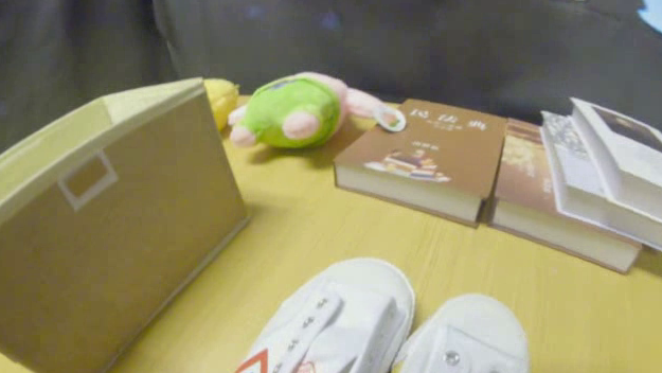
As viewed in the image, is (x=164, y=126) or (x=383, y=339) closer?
(x=383, y=339)

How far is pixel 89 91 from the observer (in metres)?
0.767

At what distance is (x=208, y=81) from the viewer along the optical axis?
611 millimetres

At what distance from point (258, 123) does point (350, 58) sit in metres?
0.435

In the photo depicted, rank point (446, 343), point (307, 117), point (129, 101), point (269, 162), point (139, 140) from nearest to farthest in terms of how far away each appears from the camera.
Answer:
point (446, 343) < point (139, 140) < point (129, 101) < point (307, 117) < point (269, 162)

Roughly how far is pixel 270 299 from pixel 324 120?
0.266 m

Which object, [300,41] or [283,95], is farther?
[300,41]

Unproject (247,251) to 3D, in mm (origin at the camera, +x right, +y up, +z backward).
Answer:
(-81, -70, -323)

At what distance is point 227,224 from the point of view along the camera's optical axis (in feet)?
1.103

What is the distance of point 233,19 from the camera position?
2.673 ft

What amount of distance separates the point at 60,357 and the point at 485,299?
0.303m

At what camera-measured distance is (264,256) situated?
12.37 inches

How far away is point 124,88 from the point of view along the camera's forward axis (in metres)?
0.862

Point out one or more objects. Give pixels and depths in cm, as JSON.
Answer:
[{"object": "box", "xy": [83, 237], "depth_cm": 18.8}]

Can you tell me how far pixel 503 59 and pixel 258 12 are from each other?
0.579 meters

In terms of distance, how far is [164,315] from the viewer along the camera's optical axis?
257 millimetres

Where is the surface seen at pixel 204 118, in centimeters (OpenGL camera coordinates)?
(-10.4, 7.2, -28.1)

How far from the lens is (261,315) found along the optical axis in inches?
9.97
